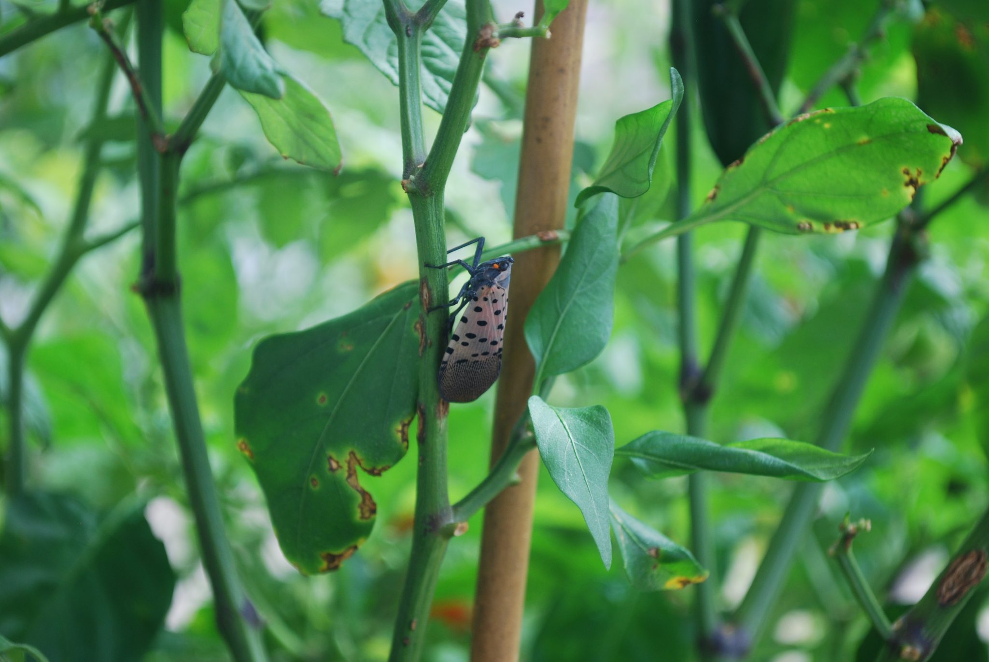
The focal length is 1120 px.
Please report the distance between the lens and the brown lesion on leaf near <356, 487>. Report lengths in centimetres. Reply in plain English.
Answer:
17.5 cm from the camera.
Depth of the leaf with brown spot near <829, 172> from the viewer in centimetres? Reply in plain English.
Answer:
I'd say 17.6 cm.
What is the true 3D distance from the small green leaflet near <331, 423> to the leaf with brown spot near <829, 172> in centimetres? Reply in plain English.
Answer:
My estimate is 8.7 cm.
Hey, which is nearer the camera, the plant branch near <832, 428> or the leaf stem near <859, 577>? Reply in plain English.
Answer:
The closer one is the leaf stem.
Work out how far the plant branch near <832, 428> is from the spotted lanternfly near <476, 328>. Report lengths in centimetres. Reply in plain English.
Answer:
The distance is about 9.6 cm.
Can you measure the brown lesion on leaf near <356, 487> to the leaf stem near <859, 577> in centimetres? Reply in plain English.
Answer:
~8.3 cm
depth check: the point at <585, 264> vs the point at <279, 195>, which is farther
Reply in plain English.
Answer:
Probably the point at <279, 195>.
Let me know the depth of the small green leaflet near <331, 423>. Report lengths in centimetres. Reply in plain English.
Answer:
Around 17.7 cm.
